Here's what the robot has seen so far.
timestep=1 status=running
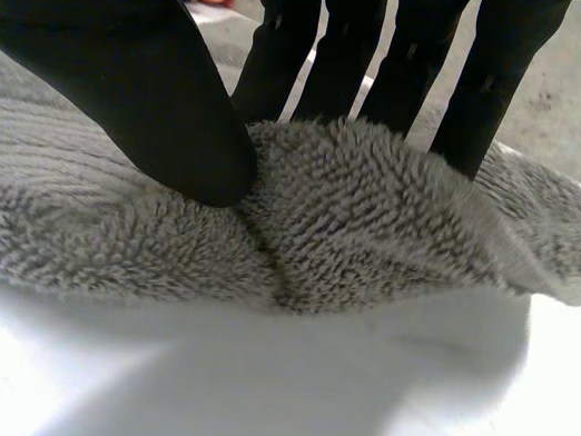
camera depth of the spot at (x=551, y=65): 21.3 in
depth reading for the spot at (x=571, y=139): 21.8 in
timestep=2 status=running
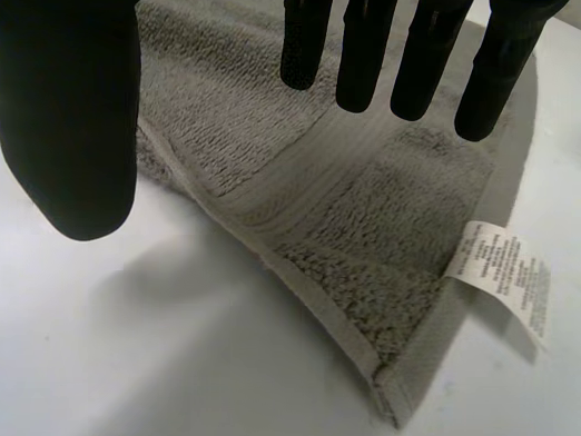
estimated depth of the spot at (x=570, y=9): 21.6 in
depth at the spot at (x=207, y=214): 7.7 in
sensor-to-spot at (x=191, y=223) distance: 7.5 in
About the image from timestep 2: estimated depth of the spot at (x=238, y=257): 7.4 in
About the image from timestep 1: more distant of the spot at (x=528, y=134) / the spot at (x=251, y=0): the spot at (x=251, y=0)
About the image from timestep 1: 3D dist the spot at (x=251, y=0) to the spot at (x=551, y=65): 18.9 in
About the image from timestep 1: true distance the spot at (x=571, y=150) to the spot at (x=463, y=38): 8.1 in
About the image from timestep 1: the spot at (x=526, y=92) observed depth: 22.3 in
